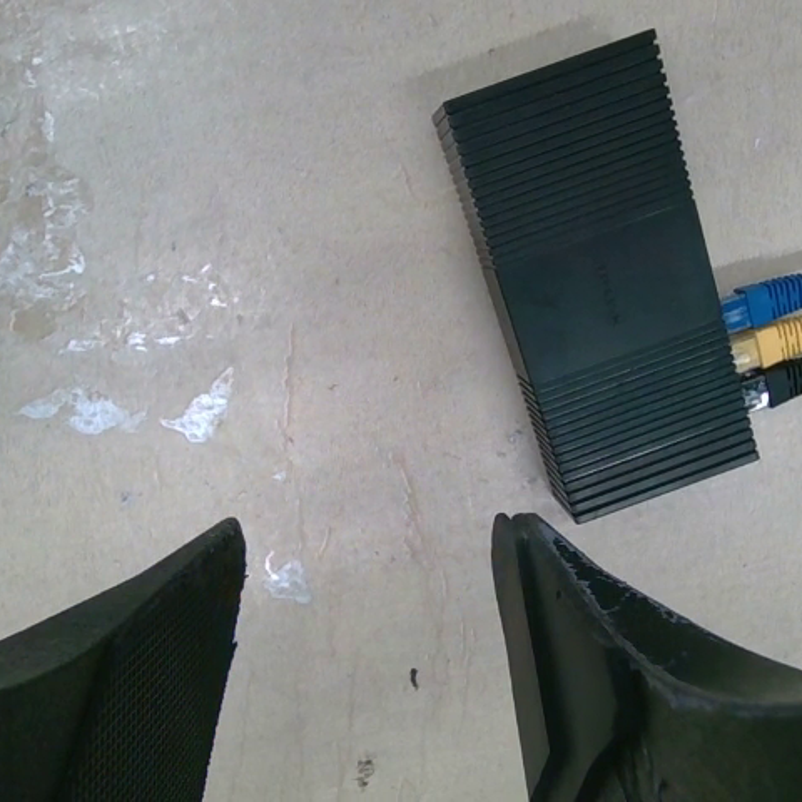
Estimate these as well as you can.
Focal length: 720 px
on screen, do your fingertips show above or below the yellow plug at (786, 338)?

Below.

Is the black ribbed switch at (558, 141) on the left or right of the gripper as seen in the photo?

Right.

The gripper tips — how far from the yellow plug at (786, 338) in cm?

Around 16.5 cm.

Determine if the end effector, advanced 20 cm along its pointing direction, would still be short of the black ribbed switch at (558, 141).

Nope.

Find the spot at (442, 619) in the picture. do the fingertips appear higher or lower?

Higher.

